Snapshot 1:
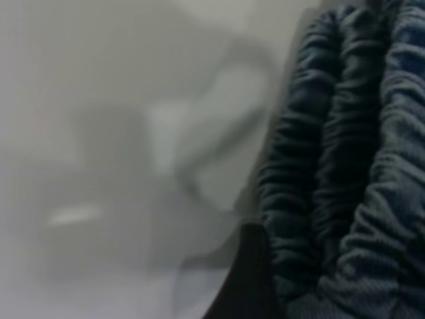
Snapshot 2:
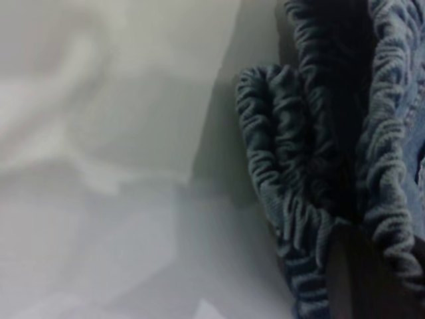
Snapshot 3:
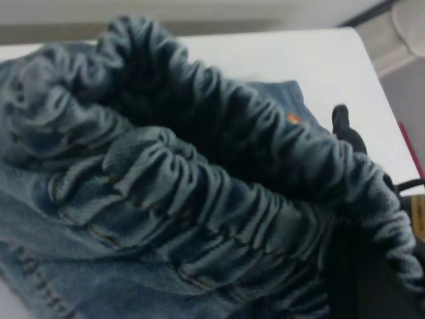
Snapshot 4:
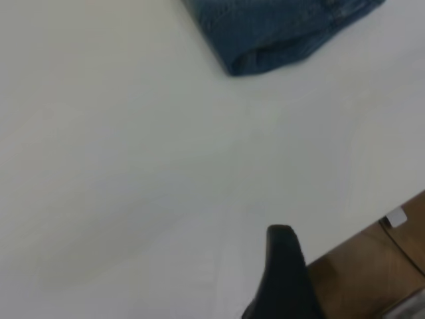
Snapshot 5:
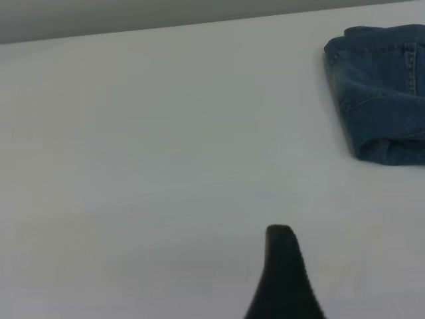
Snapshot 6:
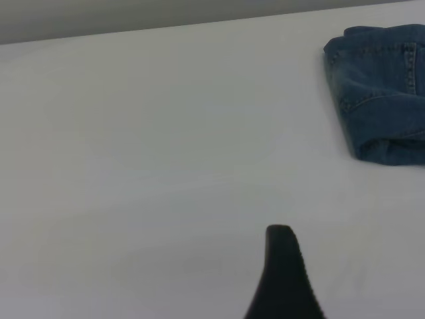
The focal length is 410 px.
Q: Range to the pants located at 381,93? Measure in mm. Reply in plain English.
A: The scene depth at the pants located at 381,93 is 554 millimeters.
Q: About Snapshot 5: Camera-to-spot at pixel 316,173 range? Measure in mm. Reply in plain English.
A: From where the picture was taken, the spot at pixel 316,173 is about 541 millimeters away.
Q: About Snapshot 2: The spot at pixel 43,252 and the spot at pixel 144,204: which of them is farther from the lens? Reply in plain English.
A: Comparing how far the spot at pixel 43,252 and the spot at pixel 144,204 are from the camera, the farther is the spot at pixel 144,204.
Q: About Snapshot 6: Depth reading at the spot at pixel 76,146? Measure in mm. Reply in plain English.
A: From where the picture was taken, the spot at pixel 76,146 is about 556 millimeters away.
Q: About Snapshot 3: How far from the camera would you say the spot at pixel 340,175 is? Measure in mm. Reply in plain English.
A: Relative to the camera, the spot at pixel 340,175 sits at a depth of 110 millimeters.
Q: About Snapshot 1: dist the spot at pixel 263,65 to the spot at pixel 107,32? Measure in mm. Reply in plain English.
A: The distance from the spot at pixel 263,65 to the spot at pixel 107,32 is 57 millimeters.
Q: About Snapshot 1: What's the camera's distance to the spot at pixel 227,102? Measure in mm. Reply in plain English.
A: The distance from the camera to the spot at pixel 227,102 is 146 millimeters.
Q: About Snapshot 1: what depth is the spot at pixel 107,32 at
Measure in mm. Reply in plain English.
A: Seen from the camera, the spot at pixel 107,32 lies at a depth of 125 millimeters.
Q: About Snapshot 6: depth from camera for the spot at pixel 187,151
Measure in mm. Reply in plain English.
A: The estimated depth of the spot at pixel 187,151 from the camera is 559 millimeters.
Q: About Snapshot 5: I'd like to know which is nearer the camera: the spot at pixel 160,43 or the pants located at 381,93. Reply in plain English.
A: The spot at pixel 160,43 and the pants located at 381,93 differ in depth, and the closer of them is the pants located at 381,93.
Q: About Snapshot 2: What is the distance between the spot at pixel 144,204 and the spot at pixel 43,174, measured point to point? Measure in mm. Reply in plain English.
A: The Euclidean distance from the spot at pixel 144,204 to the spot at pixel 43,174 measures 36 millimeters.
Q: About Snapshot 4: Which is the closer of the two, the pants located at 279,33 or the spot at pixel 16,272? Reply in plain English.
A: Depth-wise, of the pants located at 279,33 and the spot at pixel 16,272, the nearer is the spot at pixel 16,272.
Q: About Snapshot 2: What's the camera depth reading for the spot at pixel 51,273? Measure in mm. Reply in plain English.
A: Relative to the camera, the spot at pixel 51,273 sits at a depth of 127 millimeters.
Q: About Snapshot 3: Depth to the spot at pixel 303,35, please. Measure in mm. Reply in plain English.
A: Seen from the camera, the spot at pixel 303,35 lies at a depth of 606 millimeters.
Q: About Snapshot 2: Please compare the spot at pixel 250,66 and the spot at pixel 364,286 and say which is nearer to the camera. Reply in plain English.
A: Comparing the spot at pixel 250,66 with the spot at pixel 364,286, the nearer to the camera is the spot at pixel 364,286.
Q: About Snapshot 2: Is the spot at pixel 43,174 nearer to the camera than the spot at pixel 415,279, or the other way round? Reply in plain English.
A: Comparing the spot at pixel 415,279 and the spot at pixel 43,174, the smaller distance from the camera belongs to the spot at pixel 415,279.
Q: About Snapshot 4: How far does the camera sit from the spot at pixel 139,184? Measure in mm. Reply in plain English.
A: In camera coordinates, the spot at pixel 139,184 has a depth of 488 millimeters.
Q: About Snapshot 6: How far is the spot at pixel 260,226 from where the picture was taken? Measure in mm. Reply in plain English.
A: The distance between the lens and the spot at pixel 260,226 is 497 millimeters.
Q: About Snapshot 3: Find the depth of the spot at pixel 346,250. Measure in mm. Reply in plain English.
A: The scene depth at the spot at pixel 346,250 is 110 millimeters.
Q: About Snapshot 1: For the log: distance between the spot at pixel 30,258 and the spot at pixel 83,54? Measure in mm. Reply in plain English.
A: A straight line from the spot at pixel 30,258 to the spot at pixel 83,54 would be 63 millimeters long.
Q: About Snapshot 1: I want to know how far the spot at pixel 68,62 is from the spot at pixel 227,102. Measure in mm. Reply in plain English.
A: The straight-line distance between the spot at pixel 68,62 and the spot at pixel 227,102 is 54 millimeters.
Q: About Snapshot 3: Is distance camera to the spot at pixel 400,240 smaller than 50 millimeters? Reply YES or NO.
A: NO
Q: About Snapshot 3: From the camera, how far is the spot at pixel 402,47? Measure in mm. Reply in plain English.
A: The spot at pixel 402,47 sits 879 millimeters from the camera.
